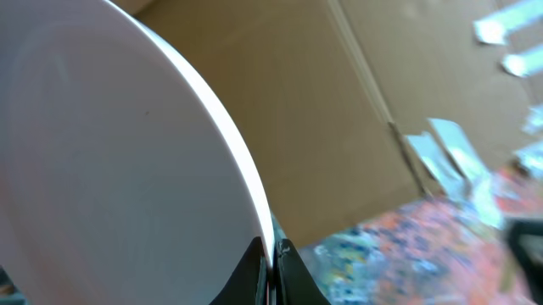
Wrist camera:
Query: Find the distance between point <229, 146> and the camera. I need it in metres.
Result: It's about 0.071 metres away.
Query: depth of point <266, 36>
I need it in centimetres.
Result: It's 68.4 centimetres away.
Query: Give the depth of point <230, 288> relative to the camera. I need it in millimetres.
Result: The camera is 60 millimetres from point <230, 288>.
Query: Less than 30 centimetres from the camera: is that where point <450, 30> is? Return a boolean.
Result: False
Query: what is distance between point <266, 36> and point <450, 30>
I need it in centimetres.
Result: Approximately 42.9 centimetres.
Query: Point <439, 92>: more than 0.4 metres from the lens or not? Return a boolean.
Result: True
